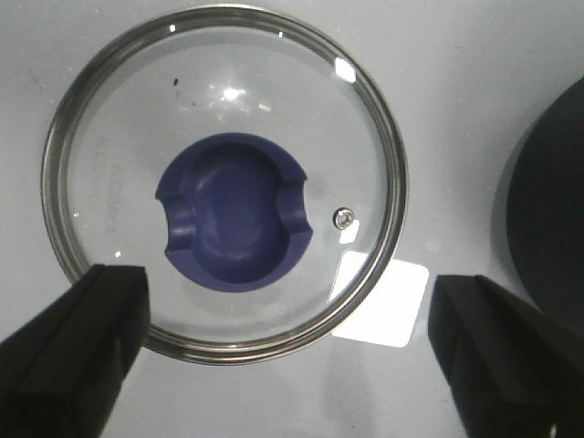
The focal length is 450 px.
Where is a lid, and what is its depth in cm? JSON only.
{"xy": [224, 152], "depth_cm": 16.3}
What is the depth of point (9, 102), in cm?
19.9
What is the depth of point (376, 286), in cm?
23.2
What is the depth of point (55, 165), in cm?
20.6
